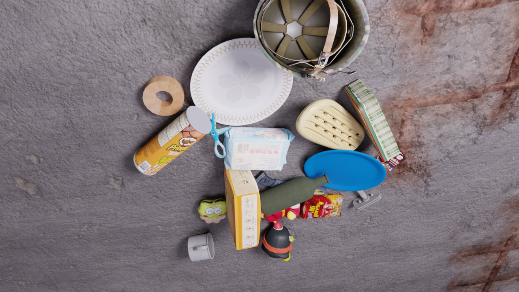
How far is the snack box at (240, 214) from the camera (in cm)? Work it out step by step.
Edge pixels: (240, 170), (246, 248)
True size across the view ≈ 21.5 cm
Size in pixels = sqrt((246 - 240)^2 + (248 - 170)^2) = 78 px
Focal length ≈ 370 px
Depth = focal length * true size / size in pixels = 370 * 21.5 / 78 = 102.0 cm
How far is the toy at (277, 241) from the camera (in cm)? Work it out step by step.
Edge pixels: (277, 221), (277, 258)
True size across the view ≈ 12.0 cm
Size in pixels = 258 - 221 = 37 px
Depth = focal length * true size / size in pixels = 370 * 12.0 / 37 = 120.0 cm
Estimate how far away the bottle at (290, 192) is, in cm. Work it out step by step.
Edge pixels: (260, 205), (328, 178)
True size across the view ≈ 20.9 cm
Size in pixels = sqrt((328 - 260)^2 + (205 - 178)^2) = 73 px
Depth = focal length * true size / size in pixels = 370 * 20.9 / 73 = 105.9 cm
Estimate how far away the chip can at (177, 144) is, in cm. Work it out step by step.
Edge pixels: (139, 171), (206, 113)
True size across the view ≈ 21.5 cm
Size in pixels = sqrt((206 - 139)^2 + (171 - 113)^2) = 89 px
Depth = focal length * true size / size in pixels = 370 * 21.5 / 89 = 89.4 cm
